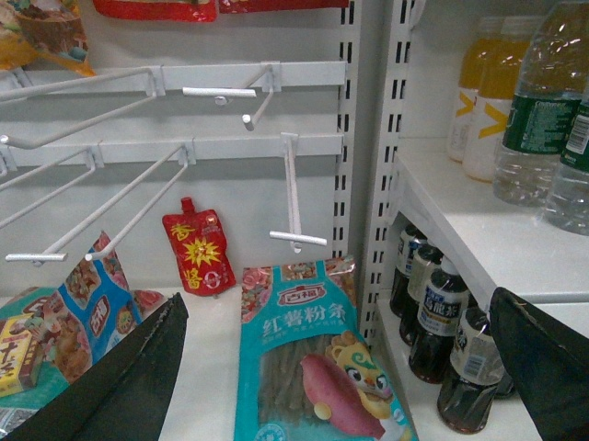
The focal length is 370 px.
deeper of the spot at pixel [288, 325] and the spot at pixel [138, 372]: the spot at pixel [288, 325]
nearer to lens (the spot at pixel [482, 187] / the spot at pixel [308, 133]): the spot at pixel [482, 187]
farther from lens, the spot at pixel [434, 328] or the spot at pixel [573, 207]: the spot at pixel [434, 328]
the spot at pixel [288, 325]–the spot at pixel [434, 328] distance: 20.0 centimetres
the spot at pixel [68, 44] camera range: 41.3 centimetres
